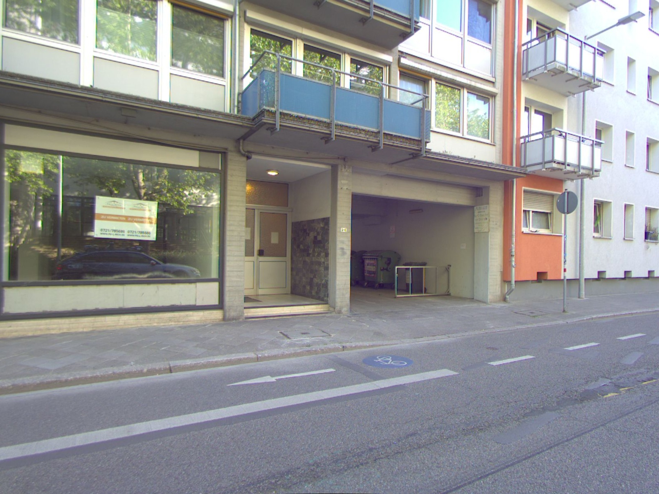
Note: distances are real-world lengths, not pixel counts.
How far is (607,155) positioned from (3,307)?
18365 millimetres

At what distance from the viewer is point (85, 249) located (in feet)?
62.5

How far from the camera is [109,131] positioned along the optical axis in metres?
7.26

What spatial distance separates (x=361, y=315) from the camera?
29.4 ft

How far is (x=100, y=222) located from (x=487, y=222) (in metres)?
10.0

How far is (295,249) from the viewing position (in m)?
11.2

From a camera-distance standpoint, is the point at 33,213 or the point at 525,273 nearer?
the point at 33,213

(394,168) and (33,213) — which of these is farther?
(33,213)

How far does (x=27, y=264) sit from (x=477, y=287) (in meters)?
12.6

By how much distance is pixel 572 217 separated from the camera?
13959 mm

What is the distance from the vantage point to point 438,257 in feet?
45.7

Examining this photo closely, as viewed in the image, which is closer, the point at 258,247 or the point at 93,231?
the point at 93,231

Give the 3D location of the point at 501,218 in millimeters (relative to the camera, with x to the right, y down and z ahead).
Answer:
(5255, -825, 12303)

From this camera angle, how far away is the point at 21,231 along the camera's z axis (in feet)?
35.4

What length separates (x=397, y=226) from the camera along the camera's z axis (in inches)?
626

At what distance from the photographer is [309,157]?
9.10m

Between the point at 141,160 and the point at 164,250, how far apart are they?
8.72 metres

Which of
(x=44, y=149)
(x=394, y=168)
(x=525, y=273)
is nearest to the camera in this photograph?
(x=44, y=149)

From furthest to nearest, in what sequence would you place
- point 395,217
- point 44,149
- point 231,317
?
point 395,217, point 231,317, point 44,149

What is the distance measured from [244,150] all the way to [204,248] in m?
2.38

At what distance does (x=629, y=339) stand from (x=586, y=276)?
27.6 feet

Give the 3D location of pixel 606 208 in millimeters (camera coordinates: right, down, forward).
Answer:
(10436, -1378, 15144)

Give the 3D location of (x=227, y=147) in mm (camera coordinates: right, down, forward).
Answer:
(-2042, -1925, 8199)
